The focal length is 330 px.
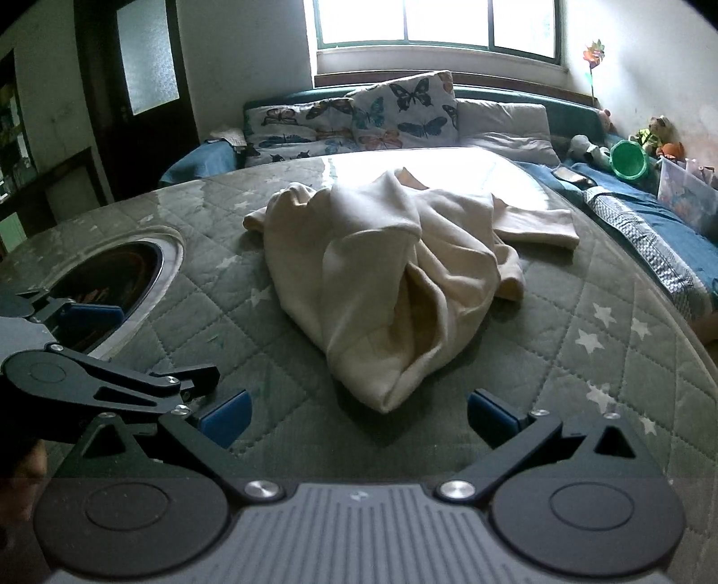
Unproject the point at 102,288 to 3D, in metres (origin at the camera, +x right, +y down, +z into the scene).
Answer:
(-0.290, -0.027, 0.295)

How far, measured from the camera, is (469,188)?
392 mm

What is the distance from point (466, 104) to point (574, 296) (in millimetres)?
1766

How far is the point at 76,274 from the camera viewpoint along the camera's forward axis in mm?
337

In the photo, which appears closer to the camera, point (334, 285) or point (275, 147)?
point (334, 285)

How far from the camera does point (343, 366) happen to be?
153 millimetres

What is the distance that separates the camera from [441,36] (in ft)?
6.230

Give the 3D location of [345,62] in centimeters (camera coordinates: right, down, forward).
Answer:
(-10.5, -183.8, 196.8)

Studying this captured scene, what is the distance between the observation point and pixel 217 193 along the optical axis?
0.457 meters

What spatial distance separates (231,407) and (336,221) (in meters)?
0.134

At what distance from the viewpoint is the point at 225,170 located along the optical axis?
1.377 metres

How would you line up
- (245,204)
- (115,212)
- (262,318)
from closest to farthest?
(262,318), (245,204), (115,212)

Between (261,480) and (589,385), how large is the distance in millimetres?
193

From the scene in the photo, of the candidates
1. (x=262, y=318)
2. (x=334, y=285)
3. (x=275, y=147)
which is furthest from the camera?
(x=275, y=147)

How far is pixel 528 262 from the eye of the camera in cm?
26.1

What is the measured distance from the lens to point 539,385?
171 millimetres

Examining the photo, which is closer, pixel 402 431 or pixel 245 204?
pixel 402 431

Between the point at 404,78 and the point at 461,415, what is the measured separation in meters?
1.828

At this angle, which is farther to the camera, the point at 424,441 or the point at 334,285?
the point at 334,285

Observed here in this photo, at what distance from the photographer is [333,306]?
0.582 feet

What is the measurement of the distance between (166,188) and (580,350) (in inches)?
26.60

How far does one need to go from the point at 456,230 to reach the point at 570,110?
2204mm

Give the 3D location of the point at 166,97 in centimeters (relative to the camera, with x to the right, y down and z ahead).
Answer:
(-145.9, -161.8, 182.0)
